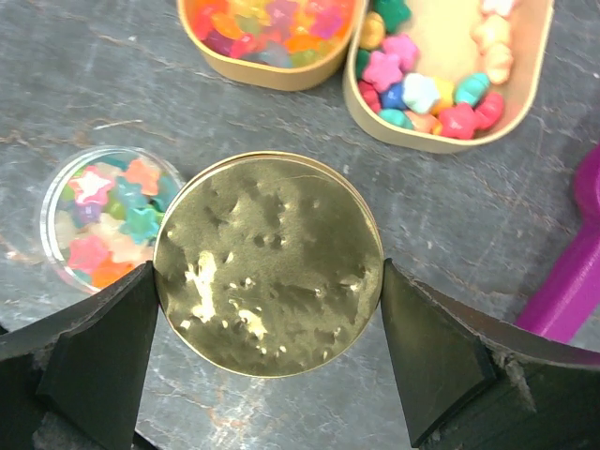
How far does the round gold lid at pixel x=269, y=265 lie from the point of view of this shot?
14.3 cm
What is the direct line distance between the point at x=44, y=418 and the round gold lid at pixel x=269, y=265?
8.3 cm
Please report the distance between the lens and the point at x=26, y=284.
26.4 cm
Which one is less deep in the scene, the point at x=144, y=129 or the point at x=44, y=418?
the point at x=44, y=418
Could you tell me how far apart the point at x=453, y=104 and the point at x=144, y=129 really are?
19.8 cm
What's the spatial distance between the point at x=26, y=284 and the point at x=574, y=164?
37.0 cm
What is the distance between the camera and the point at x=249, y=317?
14.6 cm
